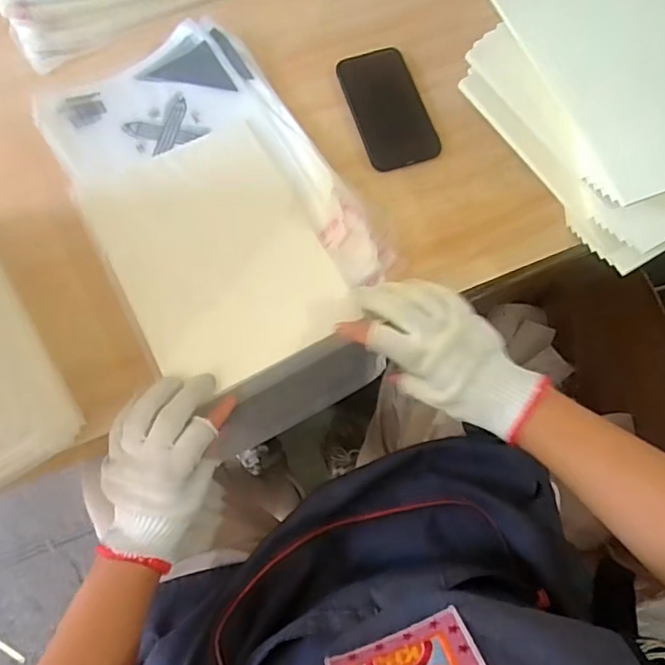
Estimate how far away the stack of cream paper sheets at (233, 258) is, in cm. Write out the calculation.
Edges: (165, 154), (272, 367)
Actual size across the view ≈ 23.1 cm
Size in pixels = √((272 − 165)² + (367 − 154)²) = 238 px
Focal length ≈ 540 px
Distance = focal length × actual size / size in pixels = 540 × 23.1 / 238 = 52.4 cm
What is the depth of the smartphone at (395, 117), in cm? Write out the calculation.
Edges: (367, 53), (410, 165)
Actual size across the view ≈ 13.2 cm
Size in pixels = √((410 − 367)² + (165 − 53)²) = 120 px
Distance = focal length × actual size / size in pixels = 540 × 13.2 / 120 = 59.4 cm
